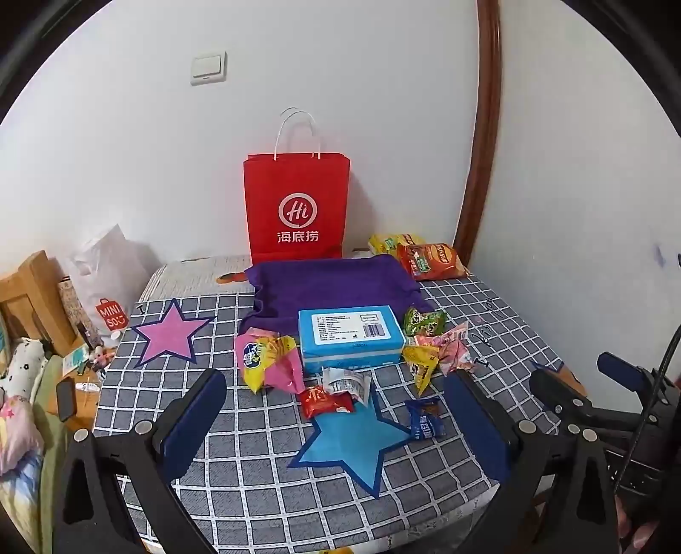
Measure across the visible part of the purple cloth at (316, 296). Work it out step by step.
True span ≈ 33.8 cm
Opposite edges: (254, 300), (419, 290)
Span in pixels = sqrt((419 - 254)^2 + (300 - 290)^2) = 165 px
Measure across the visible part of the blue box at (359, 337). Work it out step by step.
True span ≈ 15.8 cm
Opposite edges: (300, 342), (403, 334)
Span in pixels = sqrt((403 - 300)^2 + (342 - 334)^2) = 103 px
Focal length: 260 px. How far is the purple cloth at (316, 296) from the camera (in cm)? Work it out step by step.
Depth = focal length * true span / span in pixels = 260 * 33.8 / 165 = 53.3 cm
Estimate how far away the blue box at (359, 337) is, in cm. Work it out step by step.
Depth = focal length * true span / span in pixels = 260 * 15.8 / 103 = 39.9 cm
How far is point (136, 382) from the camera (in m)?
0.320
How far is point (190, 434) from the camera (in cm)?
7.1
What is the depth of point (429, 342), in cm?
42.6
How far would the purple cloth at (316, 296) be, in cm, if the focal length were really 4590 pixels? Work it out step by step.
Depth = focal length * true span / span in pixels = 4590 * 33.8 / 165 = 940.3 cm
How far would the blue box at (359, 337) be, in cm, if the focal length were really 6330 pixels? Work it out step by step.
Depth = focal length * true span / span in pixels = 6330 * 15.8 / 103 = 971.0 cm
